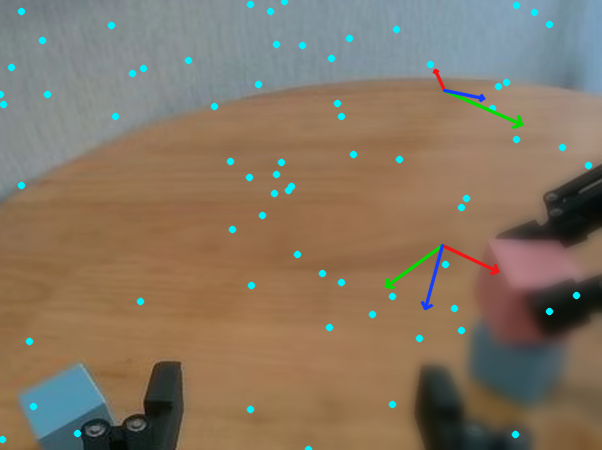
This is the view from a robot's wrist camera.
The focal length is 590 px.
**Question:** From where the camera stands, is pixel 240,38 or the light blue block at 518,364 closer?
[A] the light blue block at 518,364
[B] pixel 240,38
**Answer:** [A] the light blue block at 518,364

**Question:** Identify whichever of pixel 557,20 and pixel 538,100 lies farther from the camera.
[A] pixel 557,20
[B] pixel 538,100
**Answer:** [A] pixel 557,20

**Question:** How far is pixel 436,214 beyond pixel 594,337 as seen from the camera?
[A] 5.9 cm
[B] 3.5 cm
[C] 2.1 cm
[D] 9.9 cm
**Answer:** [D] 9.9 cm

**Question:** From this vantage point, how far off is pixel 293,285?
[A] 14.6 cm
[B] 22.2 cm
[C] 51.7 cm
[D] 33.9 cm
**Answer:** [D] 33.9 cm

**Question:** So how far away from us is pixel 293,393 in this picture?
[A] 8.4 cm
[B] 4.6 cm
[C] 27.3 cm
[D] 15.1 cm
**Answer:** [C] 27.3 cm

